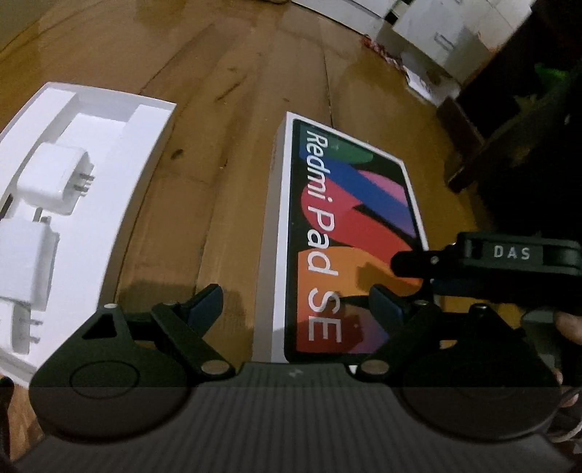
In the depth comparison of the surface at (194, 174) and the surface at (343, 24), the closer one is the surface at (194, 174).
In this image, the depth of the surface at (136, 110) is roughly 0.21 m.
In this image, the depth of the surface at (431, 72) is roughly 1.00 m.
